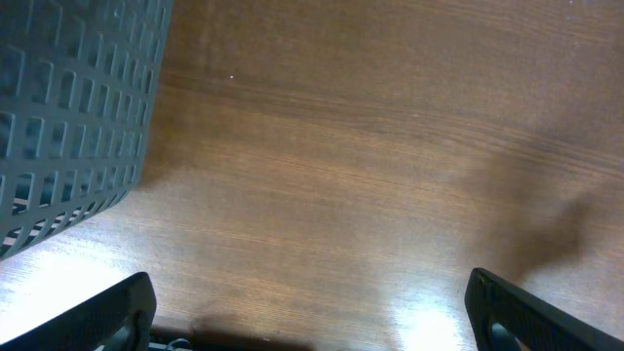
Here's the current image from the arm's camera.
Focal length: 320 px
How far ahead along the tool axis is the dark grey perforated basket near (83, 45) from the TCP (inches)? Round it. Leave out the unit.
7

Identify whether the end effector should move up or down in the wrist image to point at the dark grey perforated basket near (83, 45).
up

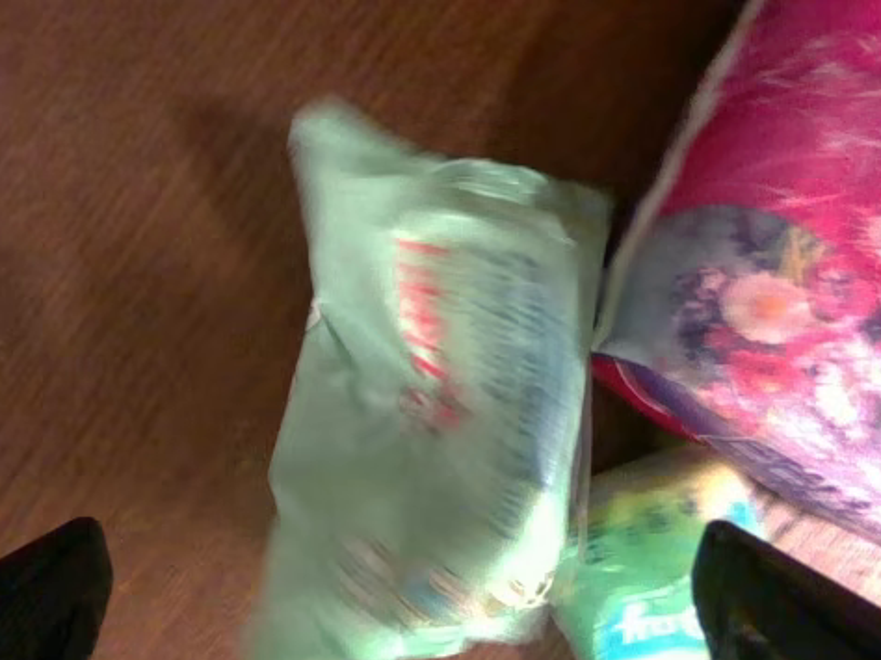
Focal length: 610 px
How far ahead along the tool axis is the green-white pouch near (422, 463) from the TCP (inches)? Round it. Leave out the unit.
2

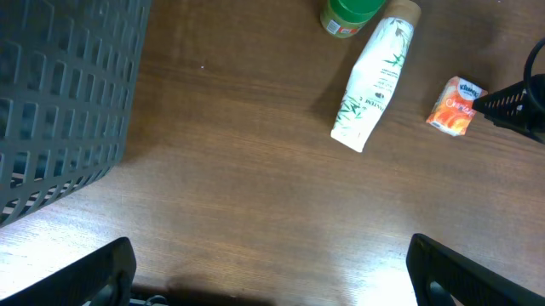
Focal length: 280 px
How far ahead along the tool axis is the tube near (381, 60) from the TCP (inches)? Round it. Leave out the unit.
13

